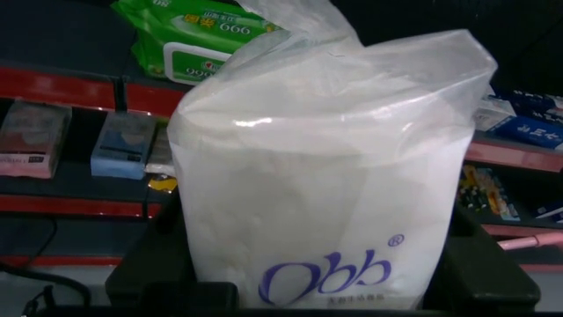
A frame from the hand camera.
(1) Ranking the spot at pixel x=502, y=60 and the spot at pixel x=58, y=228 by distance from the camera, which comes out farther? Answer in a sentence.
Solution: The spot at pixel x=58, y=228 is further away.
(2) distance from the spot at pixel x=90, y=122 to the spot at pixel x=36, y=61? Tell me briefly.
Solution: Approximately 45.2 centimetres.
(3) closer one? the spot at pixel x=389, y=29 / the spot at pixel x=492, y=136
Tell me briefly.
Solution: Closer: the spot at pixel x=492, y=136
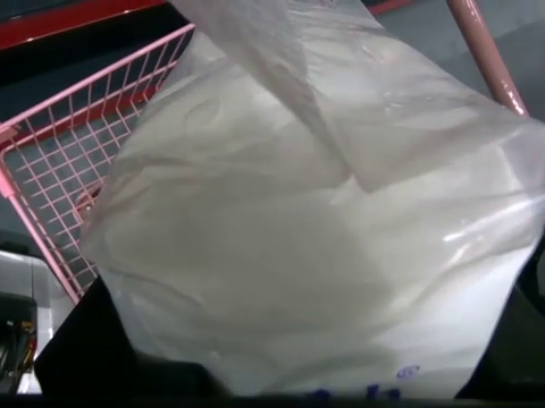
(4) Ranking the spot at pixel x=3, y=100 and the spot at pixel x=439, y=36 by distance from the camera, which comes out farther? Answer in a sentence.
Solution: The spot at pixel x=439, y=36 is further away.
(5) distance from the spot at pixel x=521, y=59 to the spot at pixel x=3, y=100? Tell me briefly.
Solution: Approximately 198.4 centimetres.
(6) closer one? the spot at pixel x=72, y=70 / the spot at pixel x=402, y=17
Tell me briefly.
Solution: Closer: the spot at pixel x=72, y=70
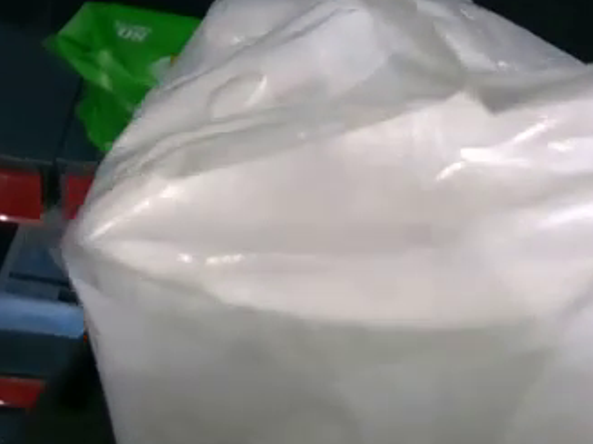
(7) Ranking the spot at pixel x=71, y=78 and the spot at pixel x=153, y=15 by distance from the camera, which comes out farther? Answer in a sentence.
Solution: The spot at pixel x=71, y=78 is further away.
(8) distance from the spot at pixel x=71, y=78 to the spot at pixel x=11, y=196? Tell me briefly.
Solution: Approximately 11.4 centimetres.
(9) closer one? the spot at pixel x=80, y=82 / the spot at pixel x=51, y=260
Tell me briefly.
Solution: Closer: the spot at pixel x=80, y=82
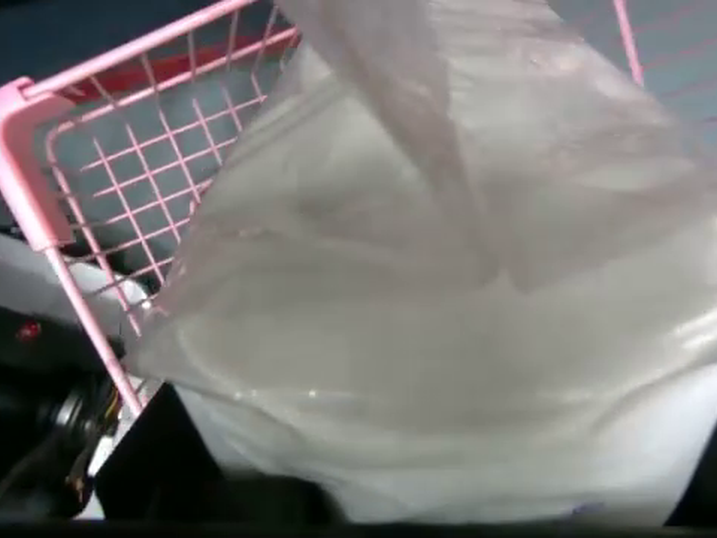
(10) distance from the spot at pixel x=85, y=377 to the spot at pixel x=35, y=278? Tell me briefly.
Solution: Approximately 17.2 centimetres.
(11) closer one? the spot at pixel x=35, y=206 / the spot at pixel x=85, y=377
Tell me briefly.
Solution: Closer: the spot at pixel x=35, y=206
